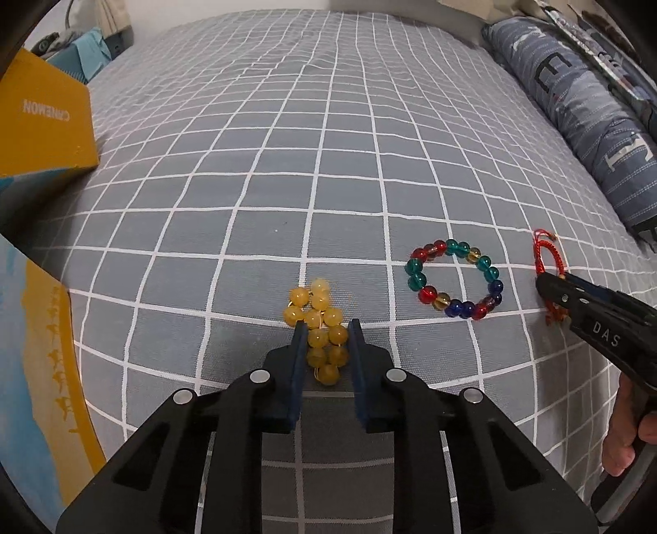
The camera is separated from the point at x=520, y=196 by 8 inches.
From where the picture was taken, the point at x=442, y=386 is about 4 inches away.
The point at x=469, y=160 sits 9 inches from the camera.
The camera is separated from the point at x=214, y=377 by 4 inches.
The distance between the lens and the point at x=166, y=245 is 6 inches.
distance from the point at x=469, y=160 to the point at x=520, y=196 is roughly 3 inches
